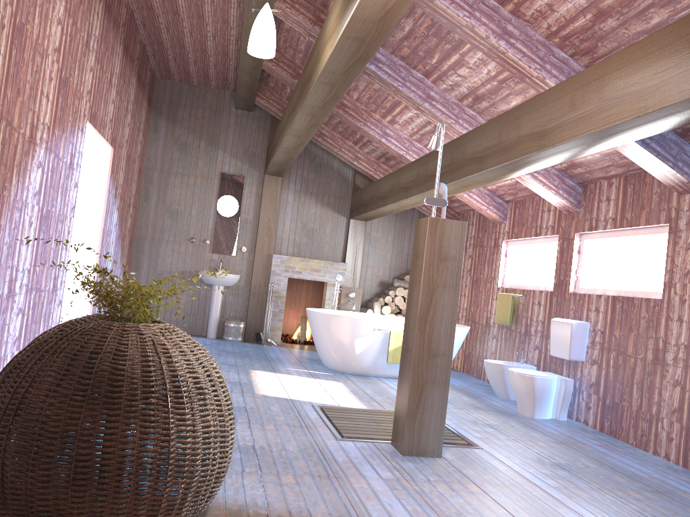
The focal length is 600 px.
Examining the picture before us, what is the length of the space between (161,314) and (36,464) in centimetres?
684

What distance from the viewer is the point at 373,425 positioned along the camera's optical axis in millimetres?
4322

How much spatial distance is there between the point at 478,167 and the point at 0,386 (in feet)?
11.9

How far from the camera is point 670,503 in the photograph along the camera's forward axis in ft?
10.9

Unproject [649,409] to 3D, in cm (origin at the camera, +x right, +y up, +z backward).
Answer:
(232, -115, -454)

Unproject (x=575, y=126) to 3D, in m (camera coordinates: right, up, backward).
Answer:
(1.33, 0.76, -3.44)

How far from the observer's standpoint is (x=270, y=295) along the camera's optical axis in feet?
28.1

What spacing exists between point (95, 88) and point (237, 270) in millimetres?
3965

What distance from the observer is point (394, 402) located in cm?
533

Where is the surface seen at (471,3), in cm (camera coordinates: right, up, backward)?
(84, 169, -395)

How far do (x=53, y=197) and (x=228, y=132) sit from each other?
15.1 feet

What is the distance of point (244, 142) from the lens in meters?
8.87

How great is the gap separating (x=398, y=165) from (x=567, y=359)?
384cm

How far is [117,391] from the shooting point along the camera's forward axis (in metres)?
2.04

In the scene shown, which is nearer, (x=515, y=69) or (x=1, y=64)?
(x=1, y=64)

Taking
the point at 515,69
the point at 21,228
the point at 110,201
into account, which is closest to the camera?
the point at 21,228

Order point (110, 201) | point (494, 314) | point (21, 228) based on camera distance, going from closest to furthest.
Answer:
point (21, 228) → point (110, 201) → point (494, 314)

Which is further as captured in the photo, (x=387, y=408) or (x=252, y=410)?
(x=387, y=408)

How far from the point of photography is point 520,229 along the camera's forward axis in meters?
6.92

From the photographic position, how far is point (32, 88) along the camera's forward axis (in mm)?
3735

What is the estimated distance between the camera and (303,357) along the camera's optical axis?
7581 mm

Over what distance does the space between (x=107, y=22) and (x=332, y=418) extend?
405 cm
